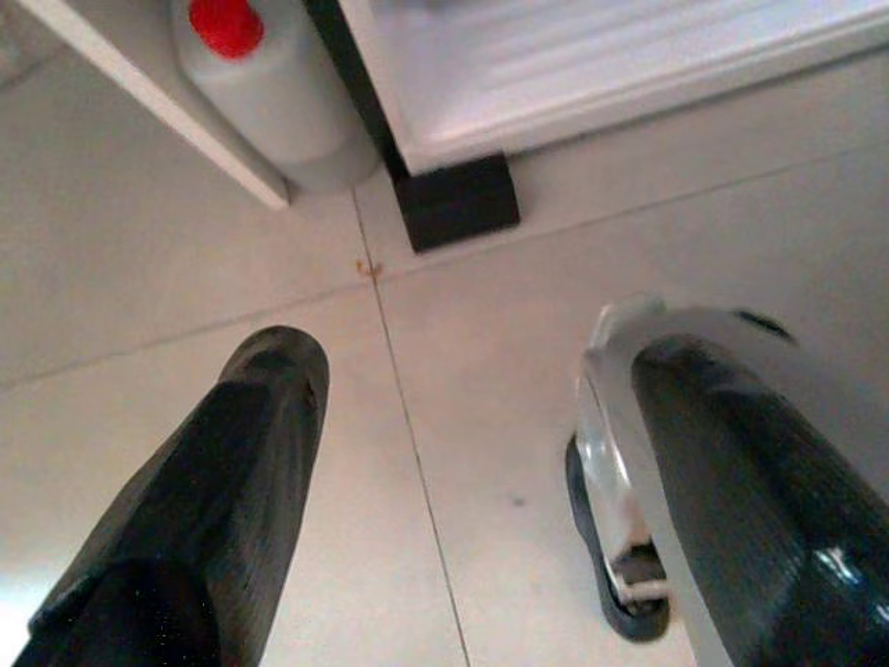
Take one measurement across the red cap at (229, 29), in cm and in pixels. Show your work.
True size ≈ 4.1 cm
Edge pixels: (195, 29), (263, 29)
Size in pixels = 263 - 195 = 68 px
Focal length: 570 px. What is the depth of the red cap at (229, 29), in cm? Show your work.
Distance from the camera = focal length * true size / size in pixels = 570 * 4.1 / 68 = 34.4 cm
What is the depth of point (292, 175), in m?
0.540
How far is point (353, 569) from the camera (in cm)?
55.1
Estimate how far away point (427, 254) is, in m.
0.572
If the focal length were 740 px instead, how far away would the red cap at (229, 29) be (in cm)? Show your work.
Distance from the camera = focal length * true size / size in pixels = 740 * 4.1 / 68 = 44.6 cm
